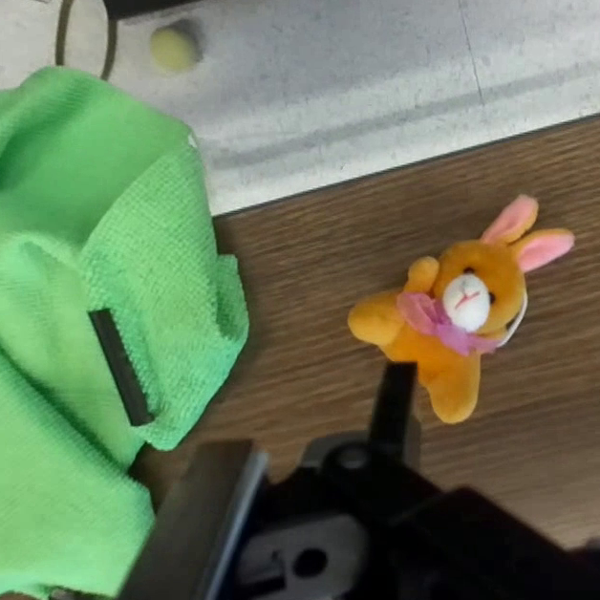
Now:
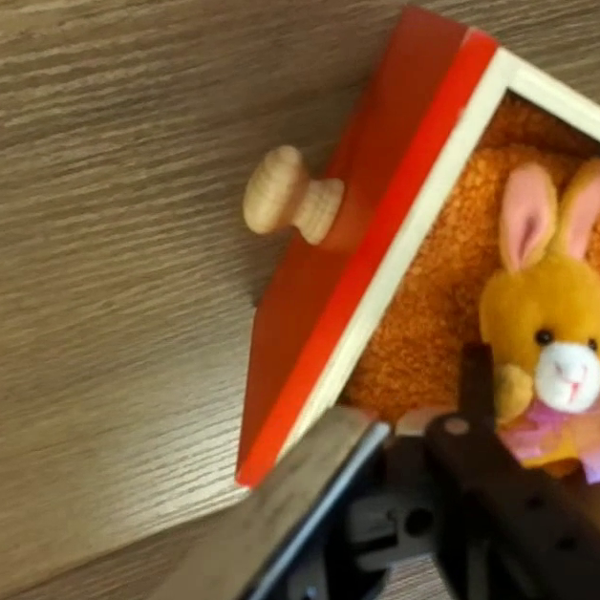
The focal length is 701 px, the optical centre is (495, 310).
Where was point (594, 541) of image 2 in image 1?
on the gripper
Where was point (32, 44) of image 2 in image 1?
out of view
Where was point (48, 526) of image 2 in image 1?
out of view
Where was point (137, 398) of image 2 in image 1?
out of view
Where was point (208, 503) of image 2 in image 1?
out of view
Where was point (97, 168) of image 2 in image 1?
out of view
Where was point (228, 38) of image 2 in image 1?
out of view
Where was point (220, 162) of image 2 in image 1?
out of view
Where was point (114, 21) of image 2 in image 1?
out of view
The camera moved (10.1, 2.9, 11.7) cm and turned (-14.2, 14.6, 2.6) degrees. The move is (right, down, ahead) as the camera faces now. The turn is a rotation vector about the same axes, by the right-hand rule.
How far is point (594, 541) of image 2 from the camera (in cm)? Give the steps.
Same point in image 1: it moves with the camera, so can't triangulate
Depth ≈ 8.7 cm
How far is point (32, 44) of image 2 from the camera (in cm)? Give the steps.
Same point in image 1: out of view, so can't triangulate
Depth ≈ 19.1 cm
